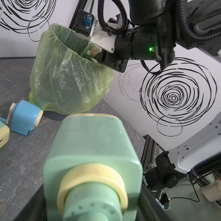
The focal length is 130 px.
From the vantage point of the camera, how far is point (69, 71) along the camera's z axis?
299 mm

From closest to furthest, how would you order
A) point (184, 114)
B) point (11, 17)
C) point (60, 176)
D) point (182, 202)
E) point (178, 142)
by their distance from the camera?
point (60, 176) < point (11, 17) < point (182, 202) < point (184, 114) < point (178, 142)

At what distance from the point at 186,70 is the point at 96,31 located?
54.3 centimetres

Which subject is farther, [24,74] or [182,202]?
[182,202]

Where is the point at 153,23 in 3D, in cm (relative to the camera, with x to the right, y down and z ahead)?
(6.4, -12.8, 21.5)

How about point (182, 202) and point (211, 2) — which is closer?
point (211, 2)

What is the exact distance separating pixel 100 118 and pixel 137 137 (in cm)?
64.5

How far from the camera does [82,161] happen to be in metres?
0.067

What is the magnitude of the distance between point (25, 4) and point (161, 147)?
3.051 ft

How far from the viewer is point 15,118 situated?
302 mm

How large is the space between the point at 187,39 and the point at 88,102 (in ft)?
0.799

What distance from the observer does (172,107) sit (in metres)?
0.726

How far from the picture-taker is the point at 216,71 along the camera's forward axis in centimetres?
62.7

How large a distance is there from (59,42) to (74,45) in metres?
0.176

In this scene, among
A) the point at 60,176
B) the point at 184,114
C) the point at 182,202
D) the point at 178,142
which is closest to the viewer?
the point at 60,176

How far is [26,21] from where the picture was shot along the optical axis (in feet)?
1.675

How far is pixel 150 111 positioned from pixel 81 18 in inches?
24.39

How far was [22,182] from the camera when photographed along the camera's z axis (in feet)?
0.907

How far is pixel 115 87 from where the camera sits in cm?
79.1

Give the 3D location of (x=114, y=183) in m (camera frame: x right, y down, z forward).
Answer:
(0.001, 0.033, 0.063)

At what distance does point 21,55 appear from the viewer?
587 mm

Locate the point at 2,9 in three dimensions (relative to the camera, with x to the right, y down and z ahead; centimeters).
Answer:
(-39.0, -34.0, 41.0)

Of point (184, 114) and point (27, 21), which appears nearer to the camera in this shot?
point (27, 21)
